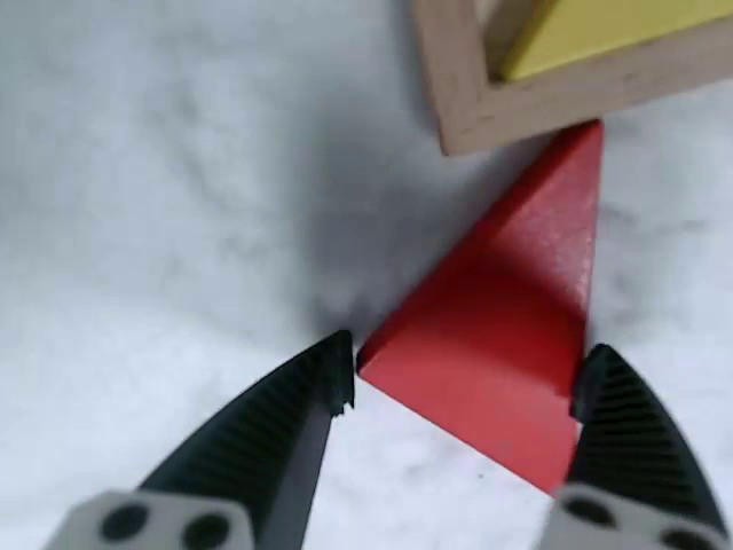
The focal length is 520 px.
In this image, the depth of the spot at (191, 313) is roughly 12.4 centimetres.
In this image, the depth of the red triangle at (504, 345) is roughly 12.6 centimetres.
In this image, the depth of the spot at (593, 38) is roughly 9.6 centimetres.
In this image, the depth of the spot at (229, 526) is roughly 7.2 centimetres.
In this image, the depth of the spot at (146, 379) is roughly 13.1 centimetres.
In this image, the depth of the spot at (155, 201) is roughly 11.1 centimetres.
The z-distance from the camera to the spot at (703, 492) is 8.0 centimetres.
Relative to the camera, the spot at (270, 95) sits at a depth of 10.3 centimetres.
